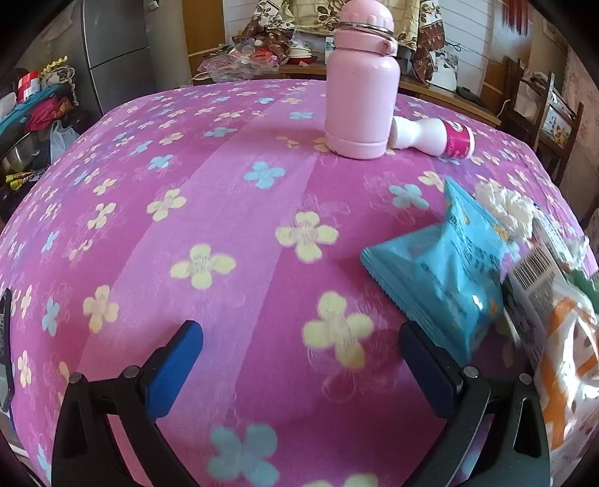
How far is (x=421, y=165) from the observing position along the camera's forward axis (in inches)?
8.27

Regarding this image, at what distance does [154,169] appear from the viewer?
215 mm

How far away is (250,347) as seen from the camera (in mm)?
108

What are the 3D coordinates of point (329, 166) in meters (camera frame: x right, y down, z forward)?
(0.028, -0.085, 0.201)

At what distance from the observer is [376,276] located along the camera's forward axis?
12.2 centimetres

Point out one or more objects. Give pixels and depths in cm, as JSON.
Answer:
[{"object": "pink bottle", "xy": [361, 94], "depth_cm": 15.4}]

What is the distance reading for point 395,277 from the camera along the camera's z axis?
0.114 m

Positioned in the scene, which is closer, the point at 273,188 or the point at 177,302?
the point at 177,302

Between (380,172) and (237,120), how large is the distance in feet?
0.728

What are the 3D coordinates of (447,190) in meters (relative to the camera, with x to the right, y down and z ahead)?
(0.108, -0.049, 0.136)

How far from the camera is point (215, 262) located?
5.46 inches

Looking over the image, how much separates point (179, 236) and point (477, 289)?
196 millimetres

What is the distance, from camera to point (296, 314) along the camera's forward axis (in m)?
0.119

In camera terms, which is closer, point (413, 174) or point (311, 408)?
point (311, 408)

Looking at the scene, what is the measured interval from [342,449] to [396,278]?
9.1 cm

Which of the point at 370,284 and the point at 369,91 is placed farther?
the point at 369,91

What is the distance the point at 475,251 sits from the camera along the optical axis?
0.117 metres

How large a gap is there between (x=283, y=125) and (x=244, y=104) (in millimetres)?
146
